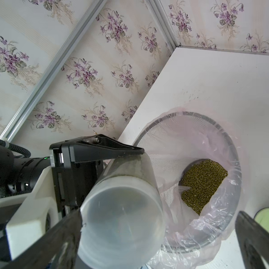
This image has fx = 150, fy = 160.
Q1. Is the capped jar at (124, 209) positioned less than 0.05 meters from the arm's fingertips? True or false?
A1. true

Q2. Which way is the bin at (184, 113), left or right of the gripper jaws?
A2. right

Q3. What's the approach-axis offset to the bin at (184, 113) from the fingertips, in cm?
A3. approx. 22.5 centimeters

